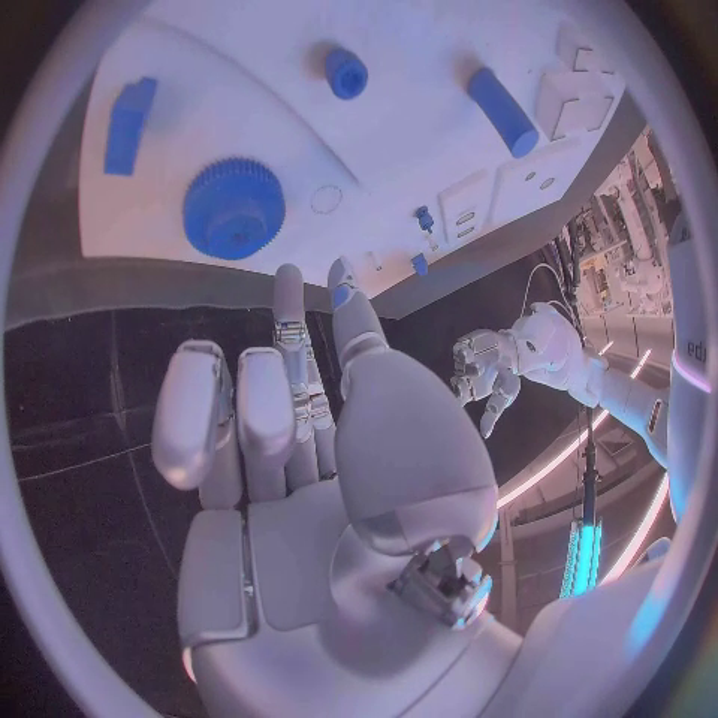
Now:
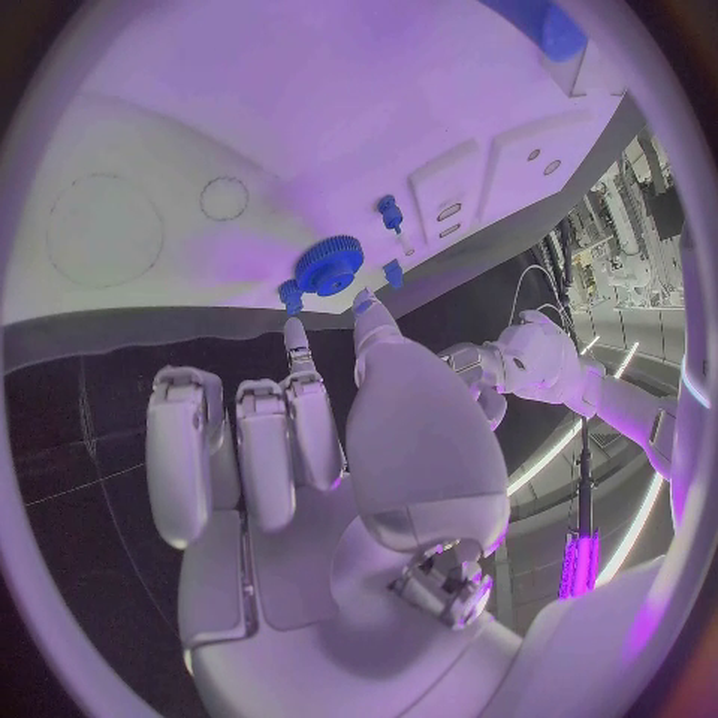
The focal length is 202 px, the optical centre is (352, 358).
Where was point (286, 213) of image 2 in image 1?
[358, 213]
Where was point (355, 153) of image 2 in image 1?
[408, 180]
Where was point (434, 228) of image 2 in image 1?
[453, 230]
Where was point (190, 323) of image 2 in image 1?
[260, 290]
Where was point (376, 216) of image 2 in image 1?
[414, 220]
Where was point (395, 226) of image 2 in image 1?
[428, 228]
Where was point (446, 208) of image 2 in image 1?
[463, 216]
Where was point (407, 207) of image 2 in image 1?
[436, 214]
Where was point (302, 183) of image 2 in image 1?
[373, 195]
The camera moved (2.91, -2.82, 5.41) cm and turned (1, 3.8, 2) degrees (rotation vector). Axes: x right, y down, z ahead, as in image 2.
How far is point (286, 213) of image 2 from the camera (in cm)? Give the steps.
Same point in image 1: (358, 213)
Lens distortion: too large to triangulate
Estimated depth ≈ 10.0 cm
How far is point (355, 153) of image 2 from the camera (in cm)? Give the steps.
Same point in image 1: (408, 180)
Lens distortion: too large to triangulate
Estimated depth ≈ 8.0 cm
